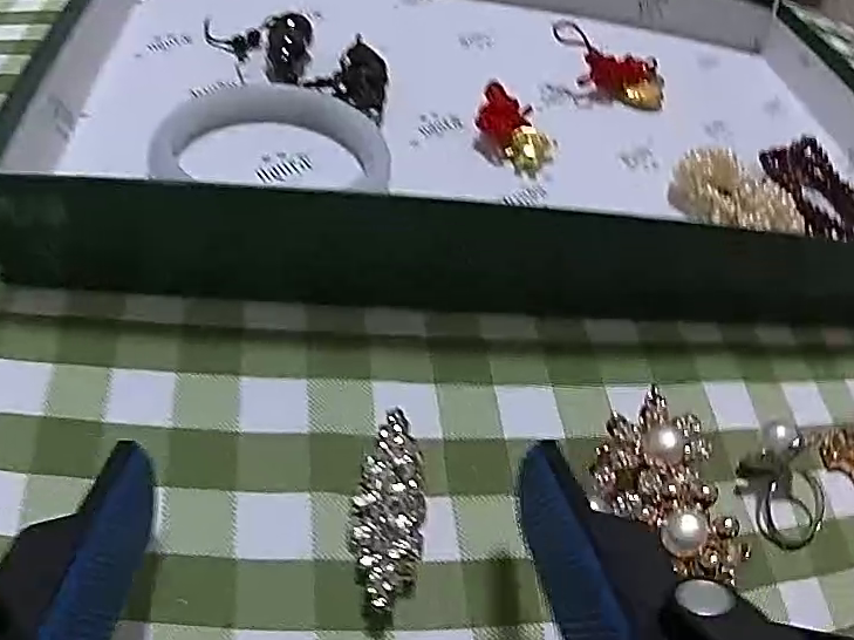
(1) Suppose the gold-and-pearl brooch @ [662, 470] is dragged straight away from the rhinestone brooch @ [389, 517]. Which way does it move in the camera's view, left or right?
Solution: right
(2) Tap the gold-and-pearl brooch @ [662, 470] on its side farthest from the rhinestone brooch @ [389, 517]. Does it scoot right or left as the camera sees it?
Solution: left
